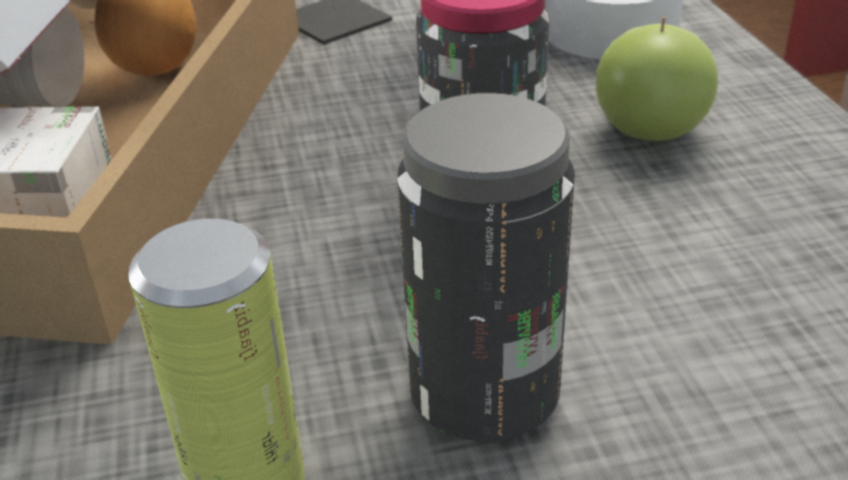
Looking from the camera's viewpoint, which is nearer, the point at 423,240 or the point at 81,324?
the point at 423,240

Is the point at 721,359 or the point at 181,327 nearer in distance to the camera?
the point at 181,327

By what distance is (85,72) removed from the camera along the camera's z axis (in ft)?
2.616

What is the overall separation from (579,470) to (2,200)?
0.359m

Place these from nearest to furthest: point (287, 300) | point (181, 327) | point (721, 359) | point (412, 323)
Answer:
point (181, 327) < point (412, 323) < point (721, 359) < point (287, 300)

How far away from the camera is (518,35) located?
55.5cm

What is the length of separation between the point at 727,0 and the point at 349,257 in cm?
291.1

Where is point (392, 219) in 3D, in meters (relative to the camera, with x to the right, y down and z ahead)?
(-0.020, -0.013, 0.619)

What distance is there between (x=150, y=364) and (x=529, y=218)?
239 mm

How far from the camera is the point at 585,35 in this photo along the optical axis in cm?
78.5

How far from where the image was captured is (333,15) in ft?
2.856

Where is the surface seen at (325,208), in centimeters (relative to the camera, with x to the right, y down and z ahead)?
(-6.3, -2.0, 63.1)

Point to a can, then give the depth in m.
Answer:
(219, 351), 0.366 m

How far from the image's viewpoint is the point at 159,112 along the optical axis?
1.923ft

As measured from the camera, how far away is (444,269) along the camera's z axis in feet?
1.329

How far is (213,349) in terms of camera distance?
0.365m

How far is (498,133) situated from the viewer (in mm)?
401

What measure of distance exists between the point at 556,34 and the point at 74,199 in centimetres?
41.6
